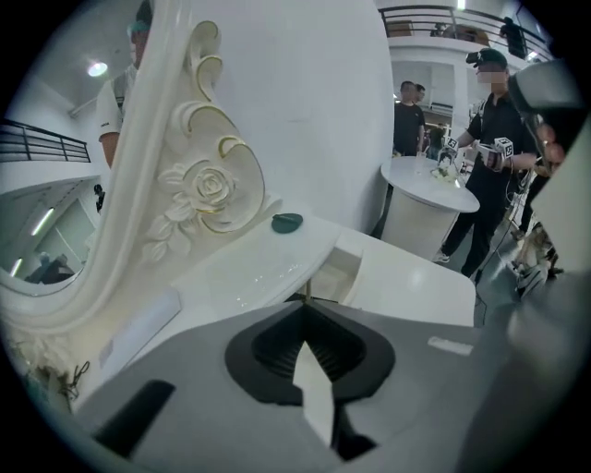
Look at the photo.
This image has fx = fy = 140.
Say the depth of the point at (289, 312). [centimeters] 8.5 centimeters from the camera.
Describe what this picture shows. A fisheye view past a gripper shows a vanity with an ornate carved mirror frame and an open drawer, with several people standing near another table in the background.
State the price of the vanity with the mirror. Can't tell from the photo.
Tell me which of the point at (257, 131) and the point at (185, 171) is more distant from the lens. I'd go with the point at (257, 131).
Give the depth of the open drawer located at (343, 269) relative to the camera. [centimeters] I'd estimate 21.7 centimeters.
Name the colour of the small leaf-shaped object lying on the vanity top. It is dark green.
